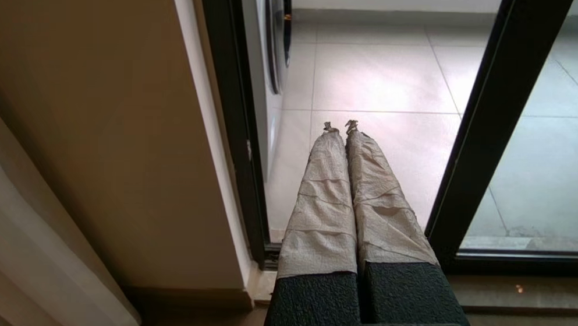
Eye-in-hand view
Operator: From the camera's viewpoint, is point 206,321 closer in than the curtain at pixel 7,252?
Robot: no
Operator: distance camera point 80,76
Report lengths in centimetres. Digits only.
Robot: 66.2
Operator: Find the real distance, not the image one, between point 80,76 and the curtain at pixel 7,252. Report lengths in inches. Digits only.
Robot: 18.8
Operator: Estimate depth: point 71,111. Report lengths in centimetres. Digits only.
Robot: 73.6
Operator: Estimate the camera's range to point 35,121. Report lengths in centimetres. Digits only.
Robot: 78.2
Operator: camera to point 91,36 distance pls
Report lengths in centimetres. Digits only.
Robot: 59.5
